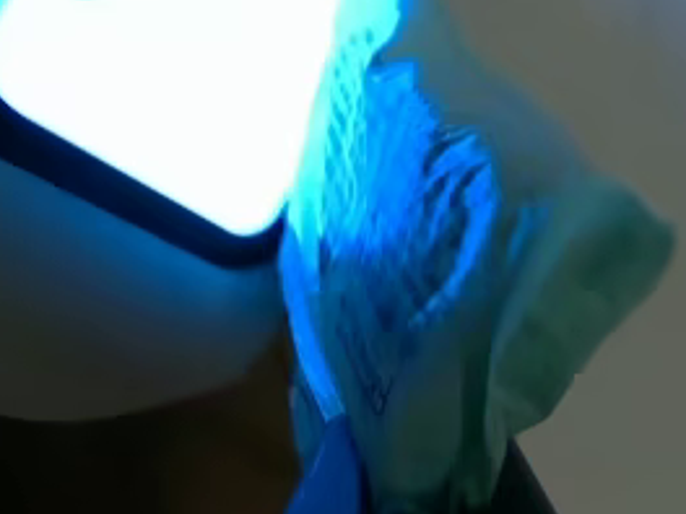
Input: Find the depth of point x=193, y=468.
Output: The depth is 23.2 cm.
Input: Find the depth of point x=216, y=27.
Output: Maybe 13.0 cm.
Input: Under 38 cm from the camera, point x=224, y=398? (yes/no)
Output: Yes
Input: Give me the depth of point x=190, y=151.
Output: Roughly 13.4 cm from the viewpoint.
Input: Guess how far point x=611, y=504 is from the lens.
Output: Maybe 33.8 cm.
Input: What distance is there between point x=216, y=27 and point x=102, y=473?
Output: I get 12.3 cm.
